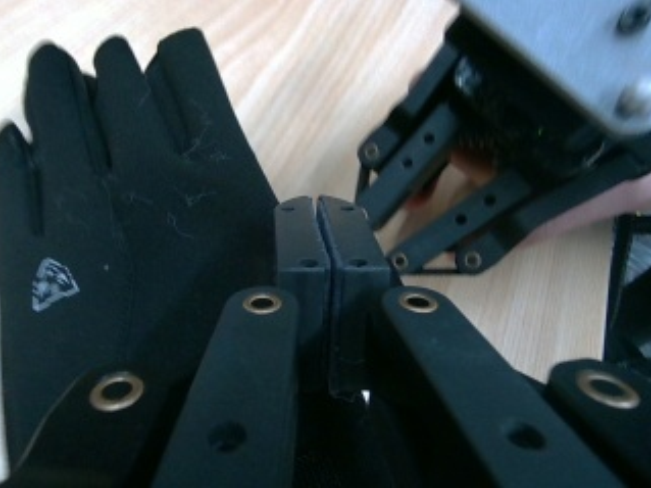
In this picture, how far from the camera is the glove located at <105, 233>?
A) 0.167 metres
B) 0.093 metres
A
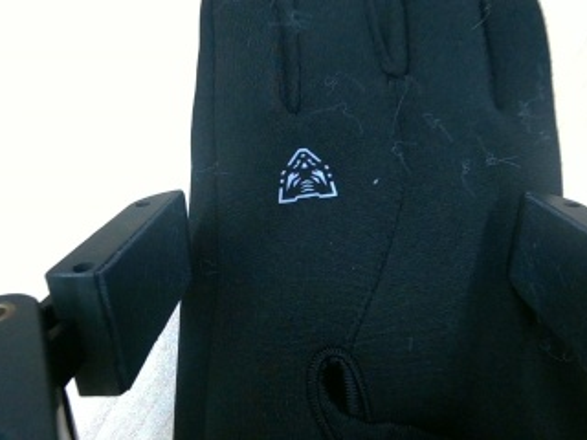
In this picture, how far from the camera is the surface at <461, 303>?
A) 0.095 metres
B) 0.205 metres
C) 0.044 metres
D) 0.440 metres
A
